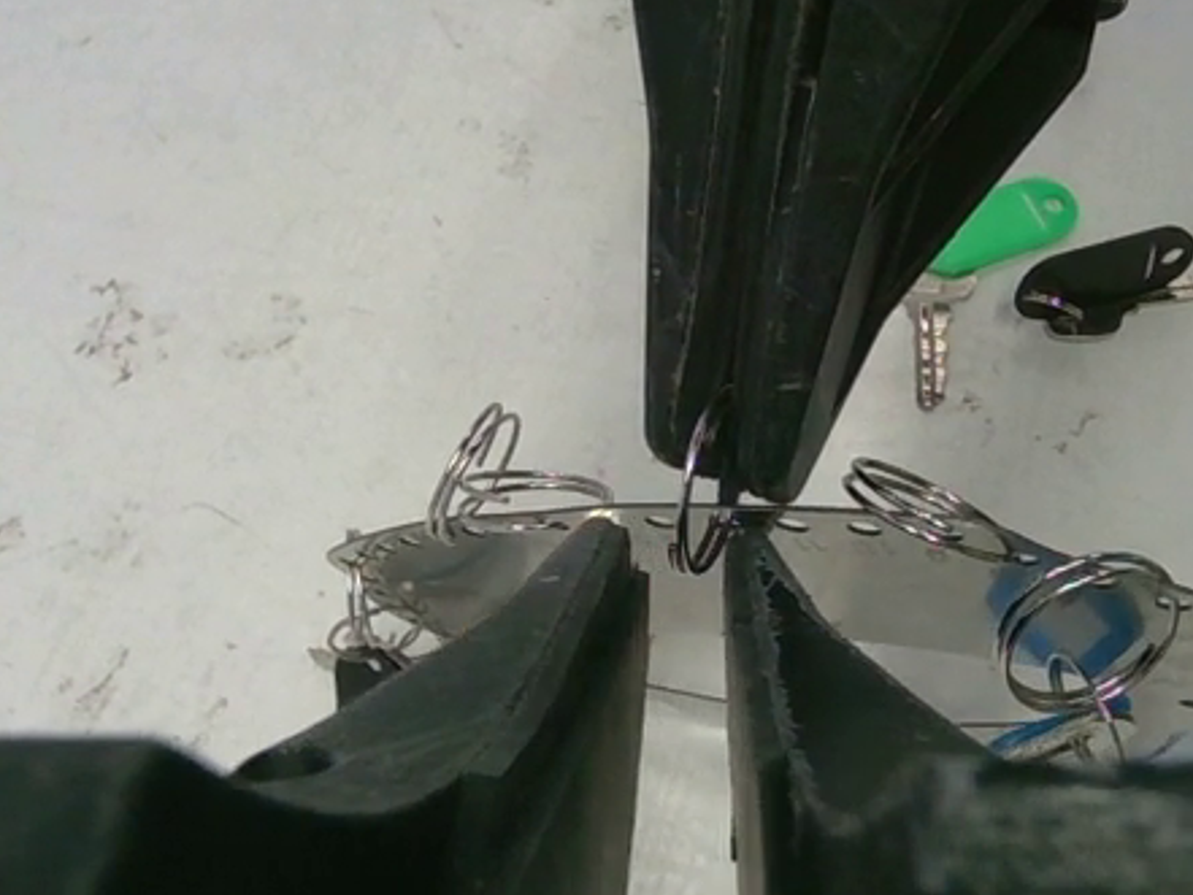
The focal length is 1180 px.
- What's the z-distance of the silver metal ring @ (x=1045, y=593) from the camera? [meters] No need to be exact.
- Around 0.16m.
